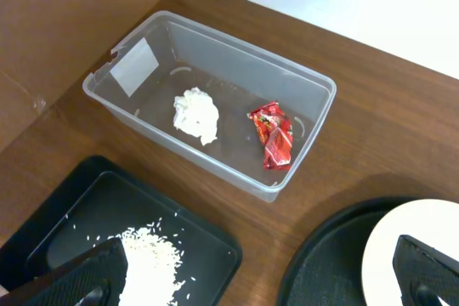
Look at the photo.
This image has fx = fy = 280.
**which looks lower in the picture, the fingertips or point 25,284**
Point 25,284

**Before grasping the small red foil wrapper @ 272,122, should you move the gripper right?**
Yes

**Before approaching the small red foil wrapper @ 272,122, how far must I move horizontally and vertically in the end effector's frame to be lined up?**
Right by 1.4 centimetres; down by 7.3 centimetres

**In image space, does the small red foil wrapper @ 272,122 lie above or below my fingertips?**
Above

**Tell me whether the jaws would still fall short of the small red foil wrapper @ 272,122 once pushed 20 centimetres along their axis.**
Yes

